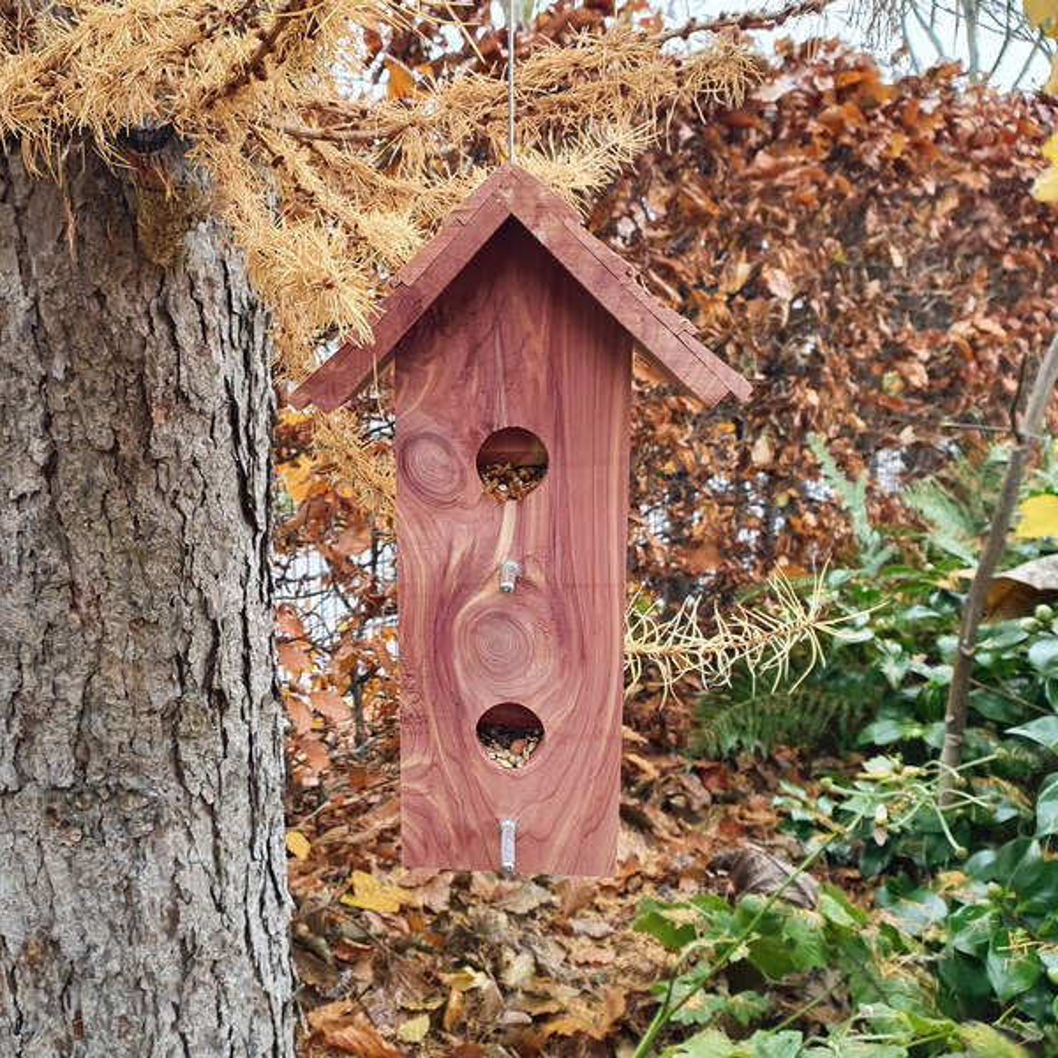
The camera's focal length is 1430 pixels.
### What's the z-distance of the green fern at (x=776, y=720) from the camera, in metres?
The green fern at (x=776, y=720) sits about 1.793 metres away.

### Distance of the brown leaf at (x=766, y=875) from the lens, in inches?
I'd estimate 54.8 inches.

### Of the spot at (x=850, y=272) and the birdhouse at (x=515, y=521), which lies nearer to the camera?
The birdhouse at (x=515, y=521) is in front.

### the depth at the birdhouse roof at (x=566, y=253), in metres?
Approximately 0.790 metres.

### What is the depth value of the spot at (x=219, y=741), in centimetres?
The depth is 93.6 centimetres.

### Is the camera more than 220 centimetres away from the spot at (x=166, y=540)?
no

